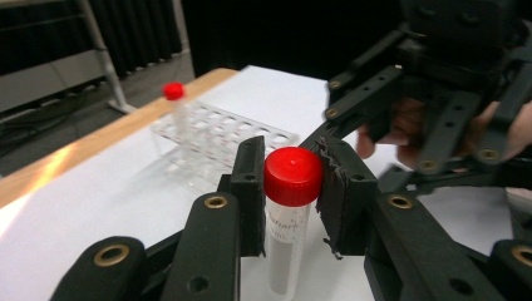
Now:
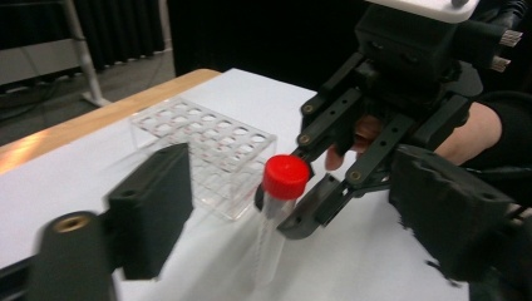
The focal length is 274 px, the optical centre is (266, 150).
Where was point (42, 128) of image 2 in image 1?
[74, 139]
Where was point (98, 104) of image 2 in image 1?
[124, 111]
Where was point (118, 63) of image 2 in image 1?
[139, 68]
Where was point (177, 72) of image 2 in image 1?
[196, 72]
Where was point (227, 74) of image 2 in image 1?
[244, 72]
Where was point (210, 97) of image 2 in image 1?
[228, 97]
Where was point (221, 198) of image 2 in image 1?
hidden
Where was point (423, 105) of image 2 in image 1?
moved
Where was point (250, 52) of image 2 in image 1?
[266, 46]
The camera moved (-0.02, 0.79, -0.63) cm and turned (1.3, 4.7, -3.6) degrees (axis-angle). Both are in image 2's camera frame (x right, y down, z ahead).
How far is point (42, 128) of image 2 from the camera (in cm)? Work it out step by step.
Match in image 1: (74, 139)
Lens distortion: small
Corrected for the turn = (74, 139) rotated by (-1.3, -4.7, 3.6) degrees = (40, 131)
Parallax in y = 131 - 128 = 3 px, too small to triangulate
Depth ~ 145.6 cm
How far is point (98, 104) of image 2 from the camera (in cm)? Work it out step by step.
Match in image 1: (124, 111)
Lens distortion: small
Corrected for the turn = (124, 111) rotated by (-1.3, -4.7, 3.6) degrees = (97, 106)
Parallax in y = 106 - 104 = 2 px, too small to triangulate
Depth ~ 165.1 cm
